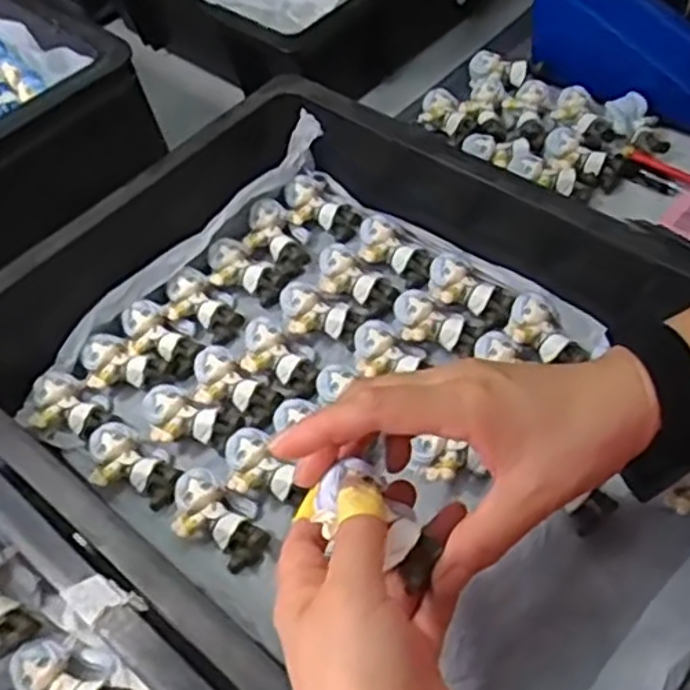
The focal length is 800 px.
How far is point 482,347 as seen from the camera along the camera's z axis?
470mm

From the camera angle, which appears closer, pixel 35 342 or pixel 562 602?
pixel 562 602

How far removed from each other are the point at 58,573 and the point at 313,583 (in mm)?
135

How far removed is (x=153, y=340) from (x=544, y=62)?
0.35 meters

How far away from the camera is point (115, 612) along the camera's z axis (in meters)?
0.35

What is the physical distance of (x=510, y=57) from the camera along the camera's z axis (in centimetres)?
62.3

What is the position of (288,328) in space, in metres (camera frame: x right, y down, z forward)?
(-0.036, -0.011, 0.523)

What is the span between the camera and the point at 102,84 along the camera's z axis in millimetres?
569

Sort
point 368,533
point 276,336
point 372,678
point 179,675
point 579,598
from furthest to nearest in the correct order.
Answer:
point 276,336 → point 579,598 → point 179,675 → point 368,533 → point 372,678

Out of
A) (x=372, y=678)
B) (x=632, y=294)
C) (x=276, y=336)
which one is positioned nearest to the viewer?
(x=372, y=678)

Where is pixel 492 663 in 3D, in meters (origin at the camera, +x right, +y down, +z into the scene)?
(0.073, 0.156, 0.385)

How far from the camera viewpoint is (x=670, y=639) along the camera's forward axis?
1.137 feet

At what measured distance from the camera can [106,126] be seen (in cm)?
58.6

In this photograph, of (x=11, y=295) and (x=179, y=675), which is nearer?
(x=179, y=675)

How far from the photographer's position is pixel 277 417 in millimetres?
468

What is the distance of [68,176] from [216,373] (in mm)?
197

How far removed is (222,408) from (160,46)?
405mm

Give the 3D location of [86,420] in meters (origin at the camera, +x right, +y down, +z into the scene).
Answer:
(-0.155, 0.046, 0.500)

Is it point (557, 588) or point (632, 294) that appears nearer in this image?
point (557, 588)

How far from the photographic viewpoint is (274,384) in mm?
503

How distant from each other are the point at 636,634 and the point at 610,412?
117 millimetres

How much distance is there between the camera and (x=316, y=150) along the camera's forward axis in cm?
57.4

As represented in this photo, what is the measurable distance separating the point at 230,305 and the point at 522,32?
0.32 meters
